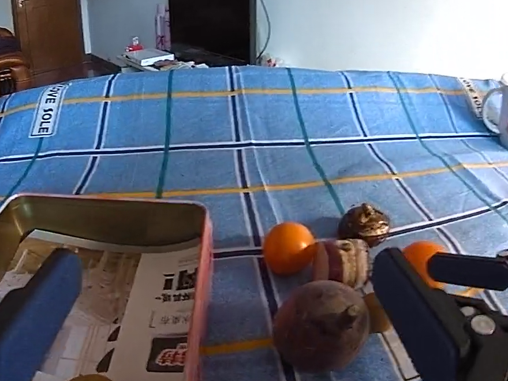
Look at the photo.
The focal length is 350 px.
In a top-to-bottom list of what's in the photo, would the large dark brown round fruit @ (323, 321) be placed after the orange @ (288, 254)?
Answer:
Yes.
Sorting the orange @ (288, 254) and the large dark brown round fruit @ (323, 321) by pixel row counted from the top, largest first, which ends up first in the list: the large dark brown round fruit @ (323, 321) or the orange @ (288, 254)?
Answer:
The large dark brown round fruit.
